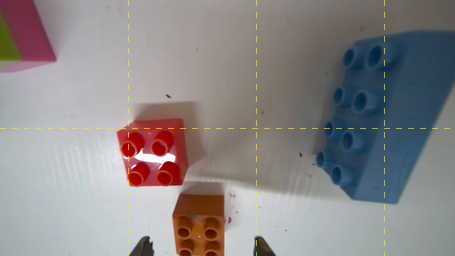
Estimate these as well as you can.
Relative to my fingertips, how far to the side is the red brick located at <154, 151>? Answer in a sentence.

I'd say 2.4 centimetres to the left.

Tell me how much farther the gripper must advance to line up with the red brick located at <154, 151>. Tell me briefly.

2.0 centimetres in the pointing direction.

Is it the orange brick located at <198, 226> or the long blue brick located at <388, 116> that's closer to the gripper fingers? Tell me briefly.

closer: the orange brick

